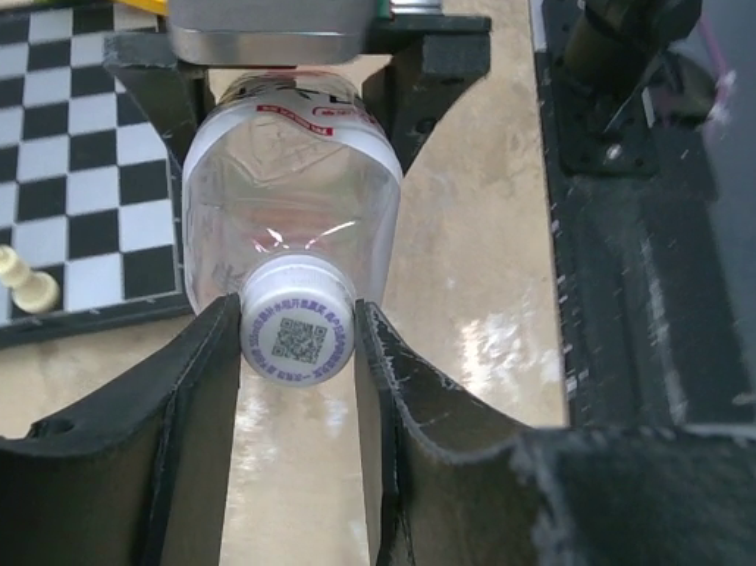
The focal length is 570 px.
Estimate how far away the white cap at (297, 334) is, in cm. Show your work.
Actual size ≈ 3.4 cm
Edges: (297, 254), (297, 386)
Size in pixels = 386 − 254 = 132 px
Depth = focal length × actual size / size in pixels = 570 × 3.4 / 132 = 14.7 cm
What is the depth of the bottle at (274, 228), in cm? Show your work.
Actual size ≈ 6.9 cm
Edges: (184, 228), (394, 228)
Size in pixels = 394 − 184 = 210 px
Depth = focal length × actual size / size in pixels = 570 × 6.9 / 210 = 18.7 cm
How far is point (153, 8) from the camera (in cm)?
47.8
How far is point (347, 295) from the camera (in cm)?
14.6
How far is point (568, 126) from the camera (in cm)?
44.4
